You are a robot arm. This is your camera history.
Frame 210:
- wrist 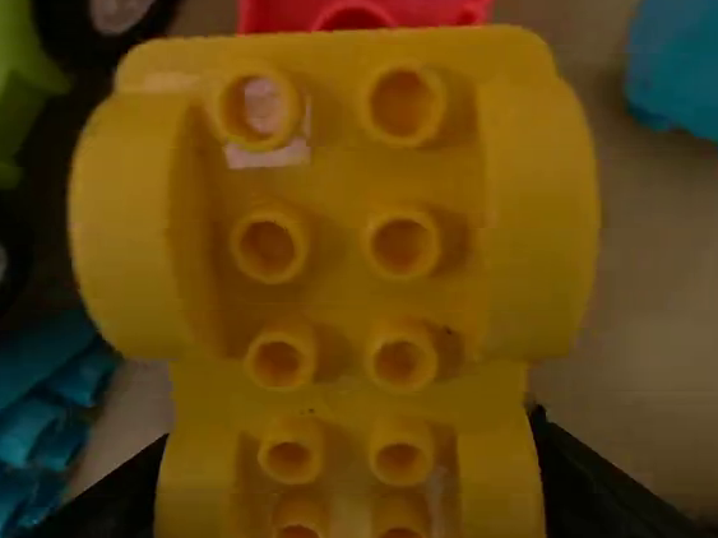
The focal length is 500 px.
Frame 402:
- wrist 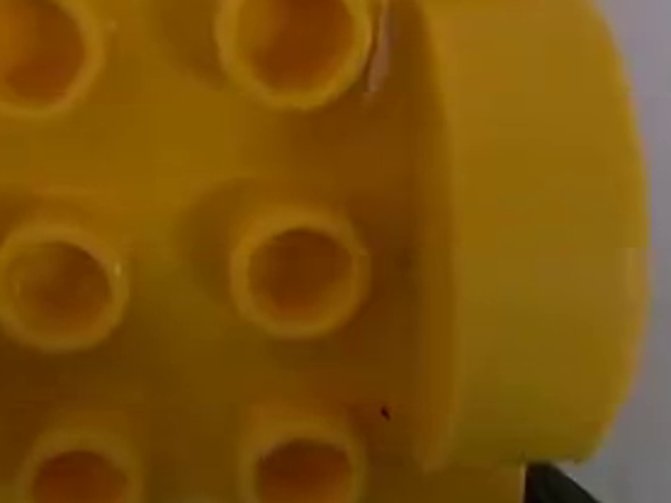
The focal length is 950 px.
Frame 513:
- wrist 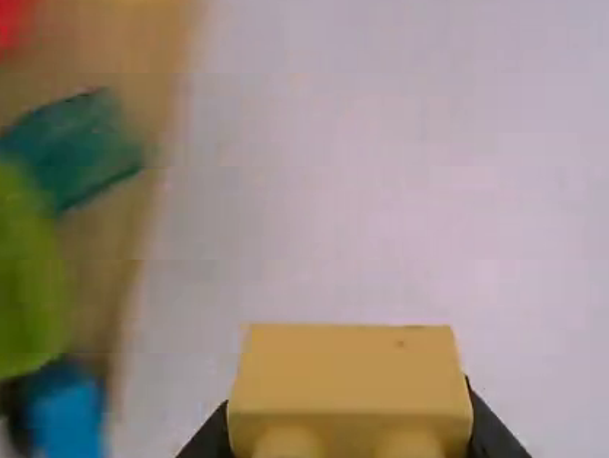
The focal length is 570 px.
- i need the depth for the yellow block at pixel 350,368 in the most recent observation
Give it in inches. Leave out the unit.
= 3.3
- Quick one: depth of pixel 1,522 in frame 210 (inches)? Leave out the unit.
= 3.1
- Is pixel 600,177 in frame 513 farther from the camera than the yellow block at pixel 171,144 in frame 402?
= Yes.
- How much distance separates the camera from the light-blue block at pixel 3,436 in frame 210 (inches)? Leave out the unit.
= 2.9
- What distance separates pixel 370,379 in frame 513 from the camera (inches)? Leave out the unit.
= 3.2
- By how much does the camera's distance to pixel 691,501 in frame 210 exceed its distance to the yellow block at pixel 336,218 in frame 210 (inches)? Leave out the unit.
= 1.7
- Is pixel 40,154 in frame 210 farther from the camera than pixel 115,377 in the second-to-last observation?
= Yes.
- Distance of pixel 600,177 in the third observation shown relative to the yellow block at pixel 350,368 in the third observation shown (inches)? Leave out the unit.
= 8.0
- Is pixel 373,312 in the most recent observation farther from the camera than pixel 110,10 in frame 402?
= Yes.
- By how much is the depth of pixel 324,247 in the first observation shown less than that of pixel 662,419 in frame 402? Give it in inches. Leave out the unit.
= 1.5
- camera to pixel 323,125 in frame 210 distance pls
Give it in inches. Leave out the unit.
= 2.3
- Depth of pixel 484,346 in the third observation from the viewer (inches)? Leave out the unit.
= 9.8
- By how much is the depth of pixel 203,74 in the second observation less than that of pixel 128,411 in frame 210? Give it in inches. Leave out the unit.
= 1.7
